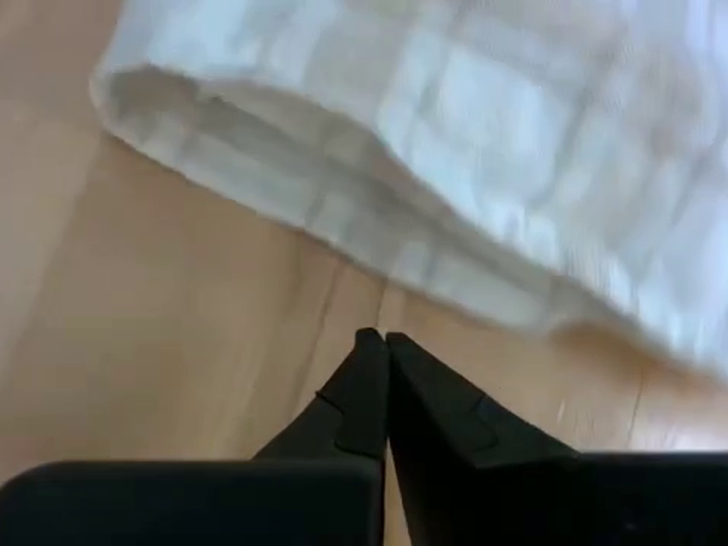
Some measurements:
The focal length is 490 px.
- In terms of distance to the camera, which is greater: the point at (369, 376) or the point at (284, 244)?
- The point at (284, 244).
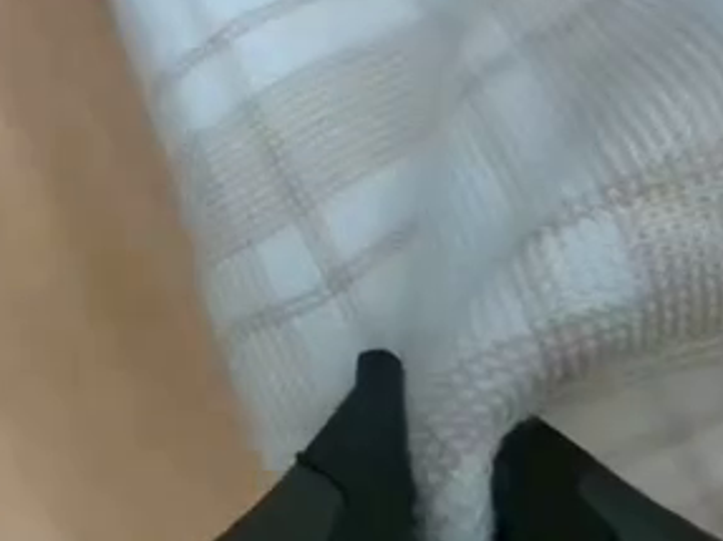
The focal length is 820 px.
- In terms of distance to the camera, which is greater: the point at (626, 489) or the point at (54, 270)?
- The point at (54, 270).
